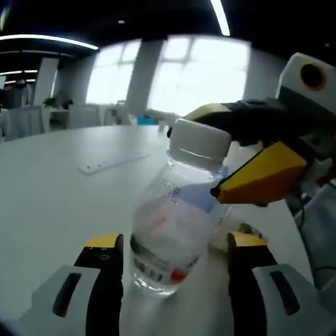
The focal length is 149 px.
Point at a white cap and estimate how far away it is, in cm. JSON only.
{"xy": [197, 142], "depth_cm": 7.1}
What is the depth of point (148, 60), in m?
2.491
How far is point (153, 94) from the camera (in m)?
2.676
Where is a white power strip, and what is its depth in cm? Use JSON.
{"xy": [112, 163], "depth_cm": 43.3}
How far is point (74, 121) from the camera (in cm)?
118.7
